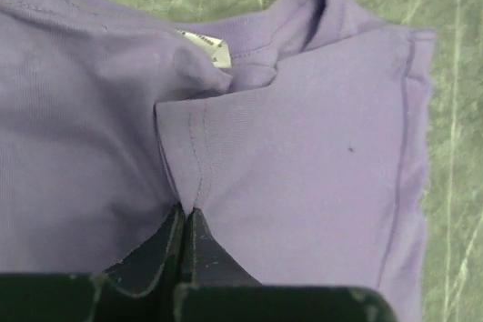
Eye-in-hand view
Operator: Is the purple fabric at <83, 119> sitting left or right of the fingertips?
Robot: Left.
Operator: Depth of the purple fabric at <83, 119> from the viewer?
Robot: About 13.7 centimeters.
